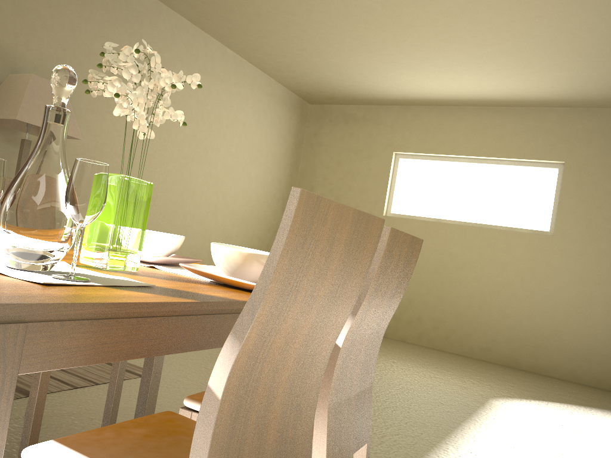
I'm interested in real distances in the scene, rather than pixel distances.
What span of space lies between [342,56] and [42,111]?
3.13 m

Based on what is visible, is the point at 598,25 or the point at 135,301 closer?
the point at 135,301

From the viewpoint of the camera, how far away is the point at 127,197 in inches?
54.5

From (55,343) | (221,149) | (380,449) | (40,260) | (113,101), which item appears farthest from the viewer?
(221,149)

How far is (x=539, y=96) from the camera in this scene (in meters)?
5.76

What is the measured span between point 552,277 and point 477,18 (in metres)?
3.04

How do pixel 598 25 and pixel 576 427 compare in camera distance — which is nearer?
pixel 576 427

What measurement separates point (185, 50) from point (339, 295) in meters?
4.87

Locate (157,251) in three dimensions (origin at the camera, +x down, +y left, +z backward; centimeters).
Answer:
(8, 50, -178)

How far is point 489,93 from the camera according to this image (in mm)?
5927

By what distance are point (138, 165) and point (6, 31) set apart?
1562 millimetres

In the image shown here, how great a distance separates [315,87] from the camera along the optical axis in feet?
22.3

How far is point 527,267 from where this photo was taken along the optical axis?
598 centimetres

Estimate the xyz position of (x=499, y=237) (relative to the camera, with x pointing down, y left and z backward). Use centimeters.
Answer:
(9, -226, -616)

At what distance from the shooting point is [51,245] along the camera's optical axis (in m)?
1.04

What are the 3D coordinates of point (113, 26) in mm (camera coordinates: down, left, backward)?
(-1738, 1651, -4539)

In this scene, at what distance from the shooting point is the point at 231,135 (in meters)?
6.12

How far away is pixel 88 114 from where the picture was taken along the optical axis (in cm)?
444

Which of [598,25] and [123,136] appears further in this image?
[123,136]

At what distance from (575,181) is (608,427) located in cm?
288

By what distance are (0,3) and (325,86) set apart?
380cm

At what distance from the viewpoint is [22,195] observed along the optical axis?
1.02 m

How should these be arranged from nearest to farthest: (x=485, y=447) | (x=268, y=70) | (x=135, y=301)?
(x=135, y=301) < (x=485, y=447) < (x=268, y=70)
